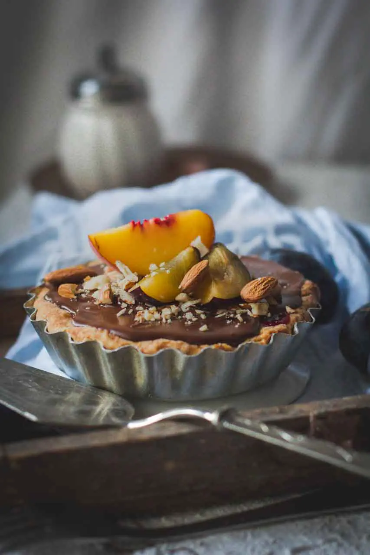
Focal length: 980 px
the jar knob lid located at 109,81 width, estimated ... 5.3 cm
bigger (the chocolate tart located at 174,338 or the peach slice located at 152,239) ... the chocolate tart
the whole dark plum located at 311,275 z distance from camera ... 49.4 cm
